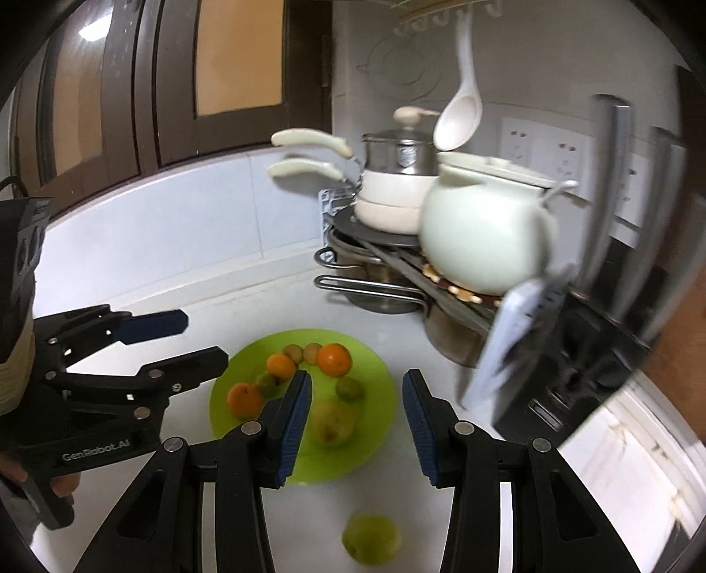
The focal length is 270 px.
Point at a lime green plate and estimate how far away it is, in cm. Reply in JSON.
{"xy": [317, 464], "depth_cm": 23.1}
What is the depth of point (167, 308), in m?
0.44
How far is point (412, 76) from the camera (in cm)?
33.0
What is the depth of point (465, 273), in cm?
24.2
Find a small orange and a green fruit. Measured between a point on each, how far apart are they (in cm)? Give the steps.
Small orange: at (334, 361), depth ≈ 31.3 cm
Green fruit: at (349, 390), depth ≈ 29.2 cm
Difference across the image ≈ 3.4 cm
Depth difference = 31.3 − 29.2 = 2.1 cm
Distance = √(difference across the image² + depth difference²) = √(3.4² + 2.1²) = 4.0 cm
